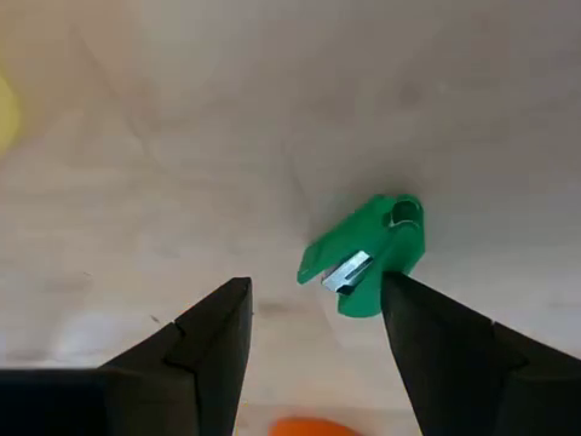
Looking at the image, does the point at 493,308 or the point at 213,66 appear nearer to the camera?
the point at 213,66

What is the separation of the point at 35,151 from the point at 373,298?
0.12 metres

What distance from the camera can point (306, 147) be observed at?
4.15 inches

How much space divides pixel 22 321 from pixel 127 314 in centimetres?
7.7

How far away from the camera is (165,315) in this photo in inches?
6.61

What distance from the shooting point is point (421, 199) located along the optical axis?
10.7 cm

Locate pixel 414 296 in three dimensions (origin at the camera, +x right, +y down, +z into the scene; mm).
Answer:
(28, 17, 88)

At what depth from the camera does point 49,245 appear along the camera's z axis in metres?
0.16

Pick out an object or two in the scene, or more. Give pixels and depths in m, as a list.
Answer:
- green remover [367,256]: 0.110 m

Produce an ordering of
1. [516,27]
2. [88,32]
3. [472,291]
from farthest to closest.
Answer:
[472,291], [88,32], [516,27]

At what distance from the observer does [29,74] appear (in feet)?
0.37

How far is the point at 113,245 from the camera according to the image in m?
0.15

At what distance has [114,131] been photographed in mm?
117

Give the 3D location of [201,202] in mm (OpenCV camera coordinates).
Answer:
(-29, -5, 125)

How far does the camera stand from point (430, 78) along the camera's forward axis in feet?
0.29

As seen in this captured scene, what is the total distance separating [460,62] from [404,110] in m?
0.01

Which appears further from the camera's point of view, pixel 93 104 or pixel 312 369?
pixel 312 369

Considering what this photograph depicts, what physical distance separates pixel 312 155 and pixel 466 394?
66 mm
